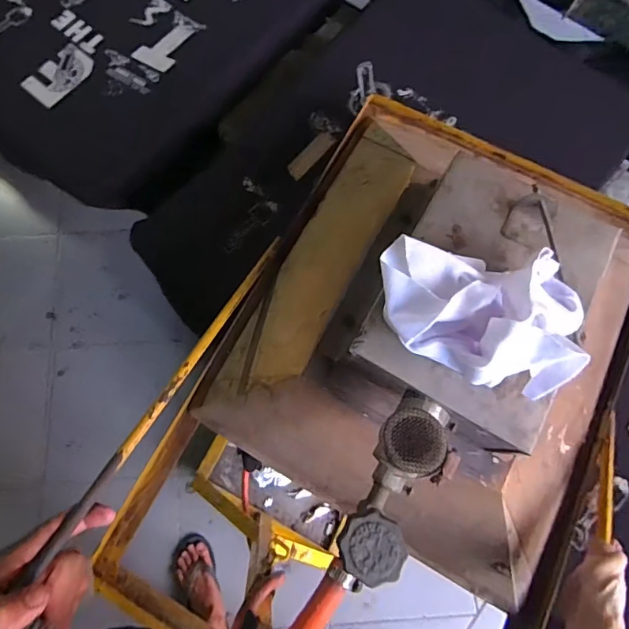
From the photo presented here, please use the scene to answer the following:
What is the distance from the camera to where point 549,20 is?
677mm

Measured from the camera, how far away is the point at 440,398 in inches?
14.26

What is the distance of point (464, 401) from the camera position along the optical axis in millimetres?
363

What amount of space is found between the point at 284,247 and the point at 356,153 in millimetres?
146

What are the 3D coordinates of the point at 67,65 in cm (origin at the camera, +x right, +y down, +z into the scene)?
(-34.6, -34.9, 59.0)

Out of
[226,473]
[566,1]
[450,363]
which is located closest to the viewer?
[450,363]

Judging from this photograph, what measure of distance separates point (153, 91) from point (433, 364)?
0.52 m

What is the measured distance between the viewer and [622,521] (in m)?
0.54

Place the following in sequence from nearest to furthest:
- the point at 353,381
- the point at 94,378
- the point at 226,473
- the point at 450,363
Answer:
the point at 450,363
the point at 353,381
the point at 226,473
the point at 94,378

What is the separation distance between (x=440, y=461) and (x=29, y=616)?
282 mm

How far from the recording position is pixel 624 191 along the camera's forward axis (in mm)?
1204

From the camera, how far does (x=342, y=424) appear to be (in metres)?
0.44

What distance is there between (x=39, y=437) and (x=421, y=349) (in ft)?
4.71

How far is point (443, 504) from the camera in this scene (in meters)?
0.43

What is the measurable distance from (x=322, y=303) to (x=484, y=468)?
0.653 feet

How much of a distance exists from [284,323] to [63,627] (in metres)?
0.29

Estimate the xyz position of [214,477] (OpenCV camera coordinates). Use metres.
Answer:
(-0.284, 0.445, 1.287)

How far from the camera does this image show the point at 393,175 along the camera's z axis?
1.652 feet

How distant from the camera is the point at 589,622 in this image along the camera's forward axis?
390 mm

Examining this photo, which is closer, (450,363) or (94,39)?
(450,363)

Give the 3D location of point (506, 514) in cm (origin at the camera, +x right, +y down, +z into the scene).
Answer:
(15.9, 16.7, 42.6)

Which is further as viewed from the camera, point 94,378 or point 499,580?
point 94,378

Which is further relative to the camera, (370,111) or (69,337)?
(69,337)
